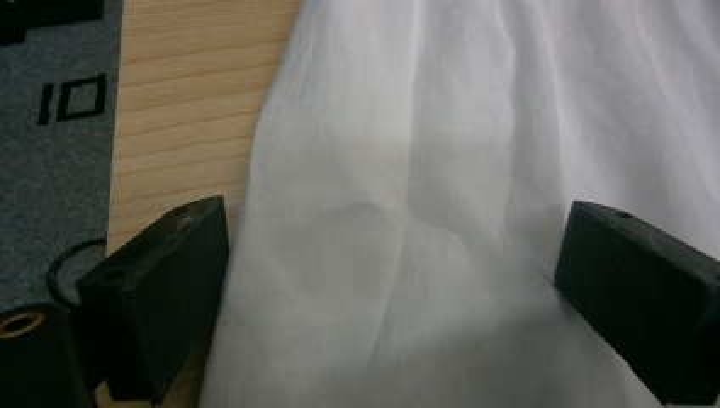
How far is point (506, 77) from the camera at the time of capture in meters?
0.126

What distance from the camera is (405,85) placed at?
12.4 centimetres

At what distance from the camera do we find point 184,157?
11.5cm

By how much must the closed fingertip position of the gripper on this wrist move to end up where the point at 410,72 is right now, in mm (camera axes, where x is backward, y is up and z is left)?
(-13, 53, -8)

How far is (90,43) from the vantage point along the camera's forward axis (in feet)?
2.849

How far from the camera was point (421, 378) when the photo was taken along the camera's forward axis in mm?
92

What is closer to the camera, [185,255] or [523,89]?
[185,255]

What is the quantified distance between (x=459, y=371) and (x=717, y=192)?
0.093 metres

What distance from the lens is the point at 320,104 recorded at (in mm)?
117

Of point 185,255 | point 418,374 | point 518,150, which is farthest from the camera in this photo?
point 518,150

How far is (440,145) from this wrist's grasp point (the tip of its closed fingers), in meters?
0.030

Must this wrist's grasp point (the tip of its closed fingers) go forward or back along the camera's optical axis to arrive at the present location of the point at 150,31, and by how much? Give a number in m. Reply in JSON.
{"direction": "forward", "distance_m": 0.023}

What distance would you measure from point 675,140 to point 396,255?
98mm

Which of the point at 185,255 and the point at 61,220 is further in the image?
the point at 61,220

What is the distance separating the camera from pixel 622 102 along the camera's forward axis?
12.1 cm

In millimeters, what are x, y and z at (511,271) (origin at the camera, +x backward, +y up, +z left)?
(-99, -18, -41)

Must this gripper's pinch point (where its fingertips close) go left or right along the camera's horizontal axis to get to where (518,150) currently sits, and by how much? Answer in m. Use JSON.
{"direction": "right", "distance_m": 0.040}

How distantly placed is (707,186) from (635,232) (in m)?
0.069

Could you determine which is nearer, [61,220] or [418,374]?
[418,374]

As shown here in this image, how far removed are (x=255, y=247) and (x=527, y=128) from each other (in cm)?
9.1

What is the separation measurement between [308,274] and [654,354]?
0.075 m

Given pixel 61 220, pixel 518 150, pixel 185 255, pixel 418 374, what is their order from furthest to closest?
pixel 61 220 > pixel 518 150 > pixel 418 374 > pixel 185 255

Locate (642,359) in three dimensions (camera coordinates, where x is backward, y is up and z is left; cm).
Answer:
(-6.5, -2.8, -5.0)

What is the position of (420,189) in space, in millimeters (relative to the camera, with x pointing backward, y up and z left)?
(-109, 4, -18)

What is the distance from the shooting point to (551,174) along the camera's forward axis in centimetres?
11.0

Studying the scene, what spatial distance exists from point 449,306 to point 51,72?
1086 millimetres

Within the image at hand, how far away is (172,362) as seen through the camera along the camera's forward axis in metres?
0.067
